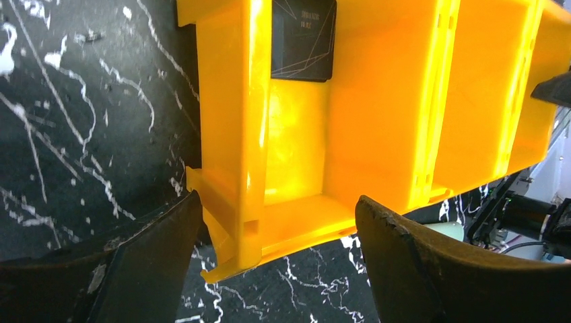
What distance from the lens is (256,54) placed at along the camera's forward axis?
0.111 metres

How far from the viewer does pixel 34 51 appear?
12.4 cm

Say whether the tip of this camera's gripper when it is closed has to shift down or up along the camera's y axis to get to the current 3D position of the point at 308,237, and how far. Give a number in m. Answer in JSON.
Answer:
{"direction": "down", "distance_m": 0.024}

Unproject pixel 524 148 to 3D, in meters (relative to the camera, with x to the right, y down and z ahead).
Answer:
(0.271, -0.018, 0.319)

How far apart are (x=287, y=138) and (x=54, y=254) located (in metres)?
0.148

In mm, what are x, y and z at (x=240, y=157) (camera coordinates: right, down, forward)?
(-17, -3, 123)

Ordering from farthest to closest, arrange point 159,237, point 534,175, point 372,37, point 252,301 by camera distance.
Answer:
1. point 534,175
2. point 252,301
3. point 372,37
4. point 159,237

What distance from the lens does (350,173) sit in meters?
0.203

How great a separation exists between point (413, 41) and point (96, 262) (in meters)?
0.168

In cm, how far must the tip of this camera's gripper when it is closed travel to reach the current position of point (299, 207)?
5.2

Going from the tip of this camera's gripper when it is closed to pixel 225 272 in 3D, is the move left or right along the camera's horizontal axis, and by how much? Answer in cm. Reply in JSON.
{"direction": "left", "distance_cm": 2.4}

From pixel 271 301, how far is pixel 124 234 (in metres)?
0.178

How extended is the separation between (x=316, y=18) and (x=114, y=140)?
5.44 inches

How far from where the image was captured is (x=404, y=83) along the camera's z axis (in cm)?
16.2

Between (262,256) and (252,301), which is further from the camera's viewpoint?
(252,301)

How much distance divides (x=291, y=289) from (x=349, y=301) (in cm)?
8.9

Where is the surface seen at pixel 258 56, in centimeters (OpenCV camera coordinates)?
(-0.8, -4.2, 11.2)

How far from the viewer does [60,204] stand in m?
0.141

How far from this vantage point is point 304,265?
9.85 inches

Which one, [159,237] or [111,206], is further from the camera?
[111,206]

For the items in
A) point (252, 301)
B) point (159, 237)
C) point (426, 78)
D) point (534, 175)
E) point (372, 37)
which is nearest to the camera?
point (159, 237)

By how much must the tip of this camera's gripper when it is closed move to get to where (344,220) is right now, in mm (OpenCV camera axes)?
(43, 18, 35)

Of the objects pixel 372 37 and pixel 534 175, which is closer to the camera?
pixel 372 37

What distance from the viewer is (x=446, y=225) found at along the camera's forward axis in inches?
14.48

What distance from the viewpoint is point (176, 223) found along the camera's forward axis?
0.116 meters

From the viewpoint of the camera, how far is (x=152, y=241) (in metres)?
0.095

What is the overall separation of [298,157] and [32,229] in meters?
0.154
